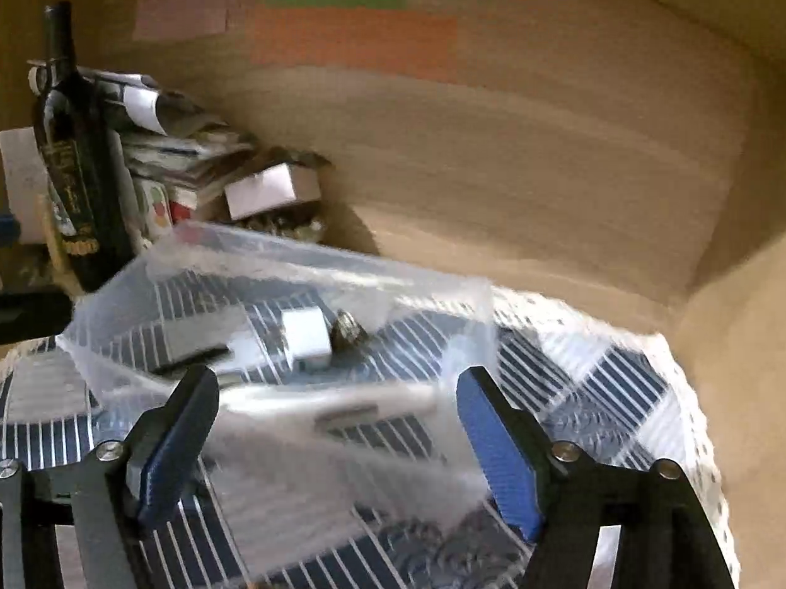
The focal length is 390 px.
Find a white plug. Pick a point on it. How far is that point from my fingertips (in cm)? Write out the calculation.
Where the fingertips would meet: at (340, 381), depth ≈ 12.9 cm
White plug: at (307, 338), depth ≈ 27.0 cm
Ahead = object depth − fingertip depth = 27.0 − 12.9 = 14.1 cm
Right of the fingertips ≈ -2.2 cm
Down from the fingertips ≈ 0.9 cm
Total distance = √(ahead² + right² + down²) = √(14.1² + (-2.2)² + 0.9²) = 14.3 cm
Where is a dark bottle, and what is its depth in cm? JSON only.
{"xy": [72, 173], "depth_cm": 27.3}
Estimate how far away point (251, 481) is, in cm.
20.5
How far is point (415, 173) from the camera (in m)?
0.363
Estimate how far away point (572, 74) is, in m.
0.258
